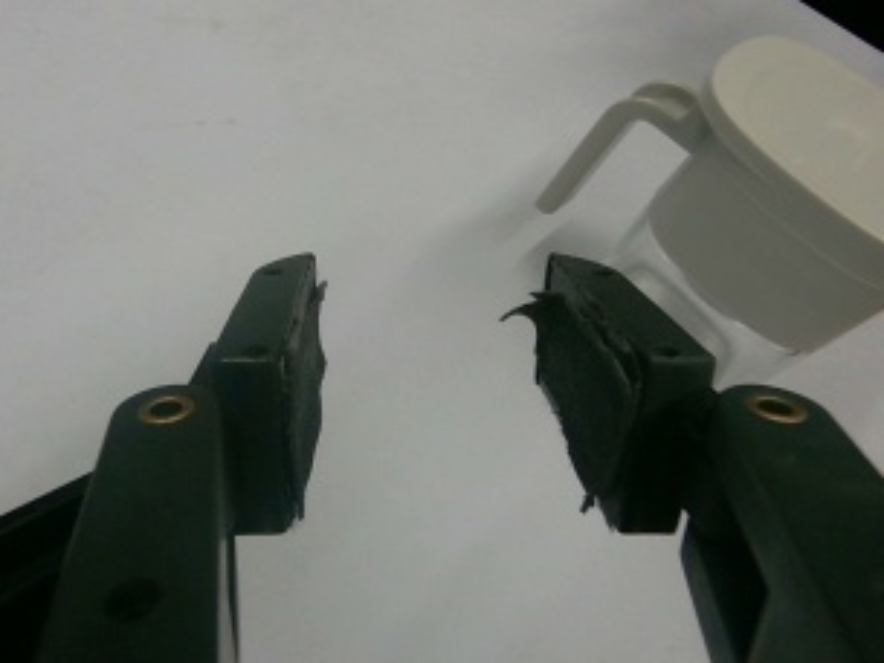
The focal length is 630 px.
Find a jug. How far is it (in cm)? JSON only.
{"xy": [815, 209], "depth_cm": 16.7}
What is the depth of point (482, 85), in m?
0.34
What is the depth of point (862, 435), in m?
0.28
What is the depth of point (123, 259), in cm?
23.5
